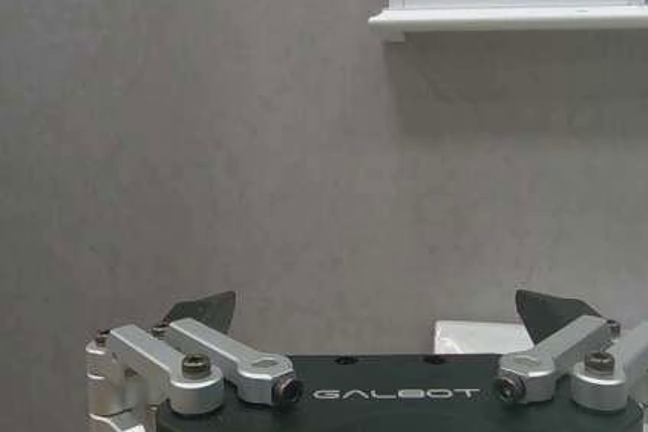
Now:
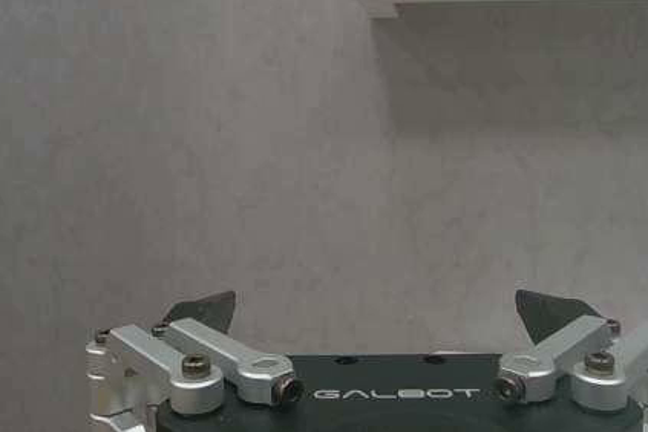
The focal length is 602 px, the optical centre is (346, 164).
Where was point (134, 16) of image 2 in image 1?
[181, 39]
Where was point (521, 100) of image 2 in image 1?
[508, 110]
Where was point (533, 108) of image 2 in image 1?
[518, 116]
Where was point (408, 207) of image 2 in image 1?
[414, 200]
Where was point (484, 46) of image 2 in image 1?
[477, 66]
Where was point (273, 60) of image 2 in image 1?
[300, 77]
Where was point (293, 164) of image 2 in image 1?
[317, 164]
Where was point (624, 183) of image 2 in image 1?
[593, 178]
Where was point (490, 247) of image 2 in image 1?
[483, 233]
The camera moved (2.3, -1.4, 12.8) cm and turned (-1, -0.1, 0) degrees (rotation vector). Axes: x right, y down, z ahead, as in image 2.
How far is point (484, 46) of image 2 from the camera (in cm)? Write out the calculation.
Same point in image 1: (477, 66)
Lens distortion: small
With the camera's turn undone = (477, 66) rotated by (1, 0.1, 0) degrees = (478, 55)
Disparity in y = 55 - 46 = 9 px, too small to triangulate
Estimated depth: about 63.0 cm
